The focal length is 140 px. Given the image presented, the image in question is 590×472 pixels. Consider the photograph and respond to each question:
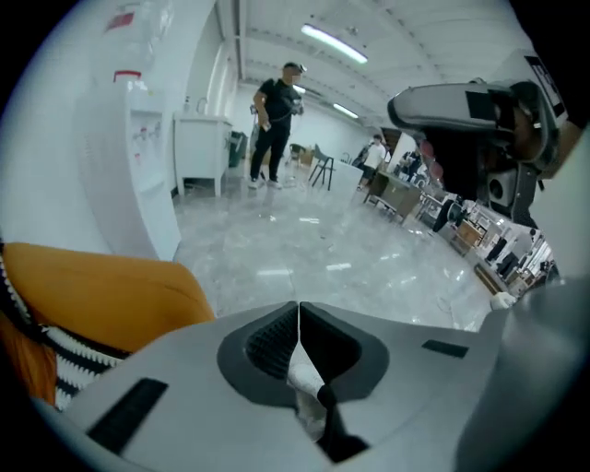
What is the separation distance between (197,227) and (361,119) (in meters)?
6.009

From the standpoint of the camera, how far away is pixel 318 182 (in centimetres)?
281.0

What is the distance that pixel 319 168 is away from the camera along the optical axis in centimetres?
276.3

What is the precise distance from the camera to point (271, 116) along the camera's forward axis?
4.252ft

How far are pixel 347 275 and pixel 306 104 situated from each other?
5.158m

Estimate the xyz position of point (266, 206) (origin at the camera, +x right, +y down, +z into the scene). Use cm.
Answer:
(-29.7, -29.0, 143.3)

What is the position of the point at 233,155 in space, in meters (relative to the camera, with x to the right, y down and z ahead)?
(-1.065, -1.360, 2.116)

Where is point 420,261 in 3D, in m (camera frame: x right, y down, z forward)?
(1.558, 0.347, 1.358)

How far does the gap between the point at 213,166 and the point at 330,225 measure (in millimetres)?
1348

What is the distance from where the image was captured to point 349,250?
118.8 centimetres

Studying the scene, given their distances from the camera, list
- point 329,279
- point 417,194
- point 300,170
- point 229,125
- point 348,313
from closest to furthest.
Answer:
point 348,313, point 329,279, point 229,125, point 417,194, point 300,170

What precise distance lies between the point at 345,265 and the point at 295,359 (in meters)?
0.722

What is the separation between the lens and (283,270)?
828 mm

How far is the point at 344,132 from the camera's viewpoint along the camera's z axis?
4.229 metres

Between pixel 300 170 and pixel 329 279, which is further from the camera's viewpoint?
pixel 300 170

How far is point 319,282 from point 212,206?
1.110 metres

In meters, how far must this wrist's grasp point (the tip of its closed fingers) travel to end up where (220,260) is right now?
0.786

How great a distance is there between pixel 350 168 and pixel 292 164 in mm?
1858

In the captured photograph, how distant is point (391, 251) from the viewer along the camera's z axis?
1362mm

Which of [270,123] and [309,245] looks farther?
[270,123]

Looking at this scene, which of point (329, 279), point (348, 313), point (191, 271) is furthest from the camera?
point (329, 279)

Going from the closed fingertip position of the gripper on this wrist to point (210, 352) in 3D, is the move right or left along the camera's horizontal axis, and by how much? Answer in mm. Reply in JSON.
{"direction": "left", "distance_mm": 47}

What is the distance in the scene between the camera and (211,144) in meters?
1.052

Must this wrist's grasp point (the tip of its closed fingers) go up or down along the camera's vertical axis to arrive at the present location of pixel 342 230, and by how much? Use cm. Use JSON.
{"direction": "up", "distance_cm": 9.1}

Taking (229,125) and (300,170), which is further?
(300,170)

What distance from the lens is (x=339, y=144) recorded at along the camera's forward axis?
442.5 cm

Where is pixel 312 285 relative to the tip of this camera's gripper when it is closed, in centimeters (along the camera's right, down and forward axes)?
(9.4, 25.8, 68.9)
